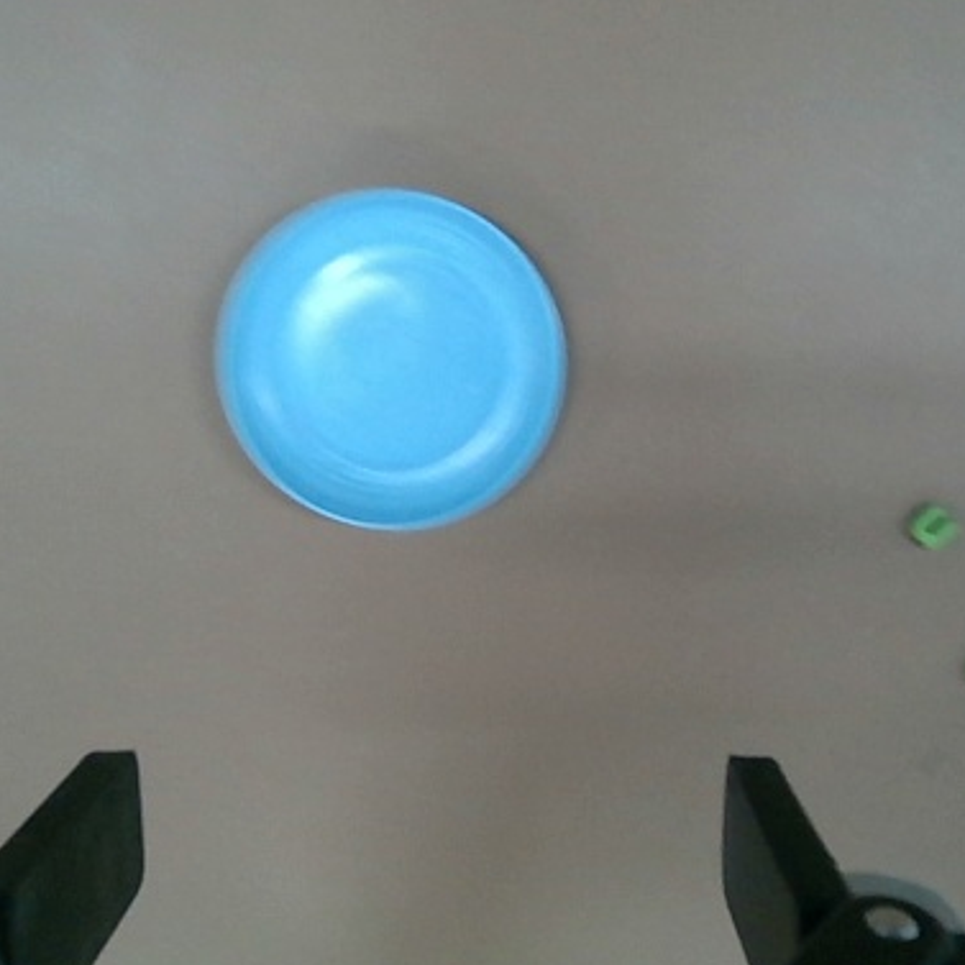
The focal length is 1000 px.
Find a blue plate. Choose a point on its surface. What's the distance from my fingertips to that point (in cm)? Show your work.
Where the fingertips would meet: pixel (432, 813), depth ≈ 16.4 cm
Blue plate: pixel (392, 344), depth ≈ 60.4 cm
Ahead = object depth − fingertip depth = 60.4 − 16.4 = 44.0 cm
Right of the fingertips ≈ -5.1 cm
Down from the fingertips ≈ -11.9 cm
Total distance = √(ahead² + right² + down²) = √(44.0² + (-5.1)² + (-11.9)²) = 45.9 cm
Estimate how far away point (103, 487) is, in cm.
60.9
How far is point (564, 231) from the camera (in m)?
0.604
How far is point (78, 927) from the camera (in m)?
0.130
